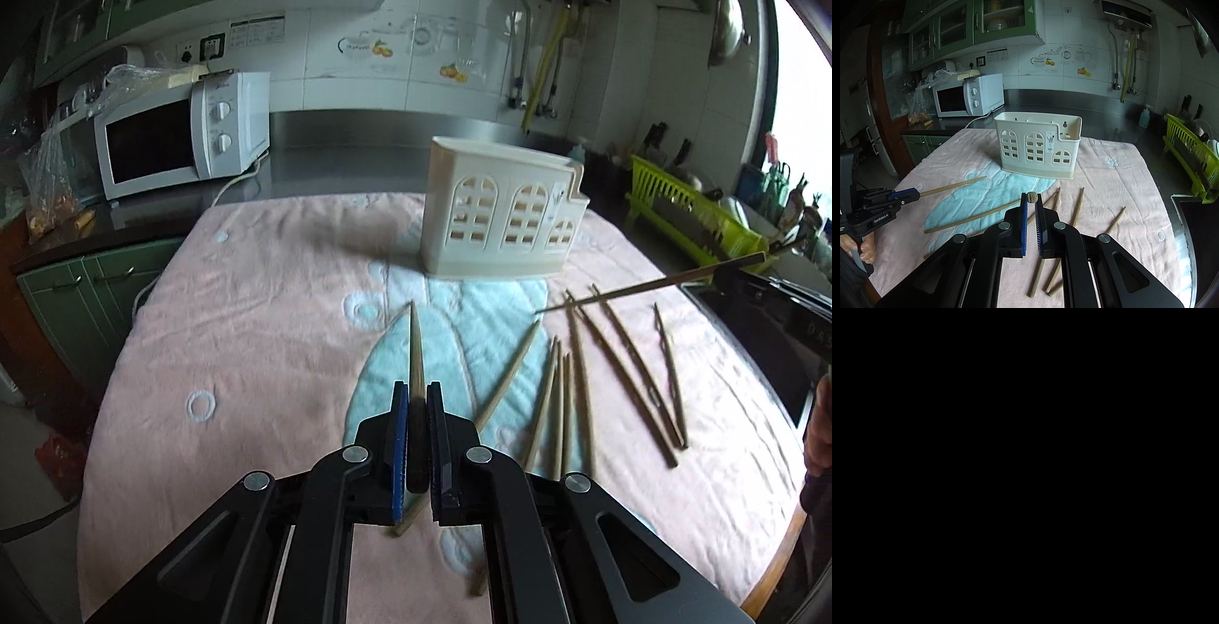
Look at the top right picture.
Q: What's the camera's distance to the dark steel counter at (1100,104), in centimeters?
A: 90.1
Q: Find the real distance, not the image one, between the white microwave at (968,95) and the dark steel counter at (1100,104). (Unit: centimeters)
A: 88.1
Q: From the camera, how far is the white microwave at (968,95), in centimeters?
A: 73.5
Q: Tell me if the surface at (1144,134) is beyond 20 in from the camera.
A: yes
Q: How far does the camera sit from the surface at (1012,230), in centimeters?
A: 7.0
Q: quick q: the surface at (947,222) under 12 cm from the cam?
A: no
